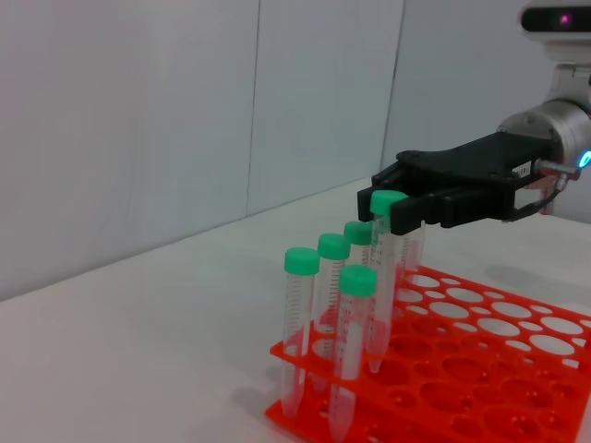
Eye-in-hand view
Would you say the rack at 479,368 sits under 0.1 meters away from the camera? Answer: No.
Please verify whether the lens is less than 0.3 meters from the spot at 114,242. Answer: No.
In this photo, does the spot at 65,118 lie less than 0.21 meters from the point the shot was taken from? Answer: No.
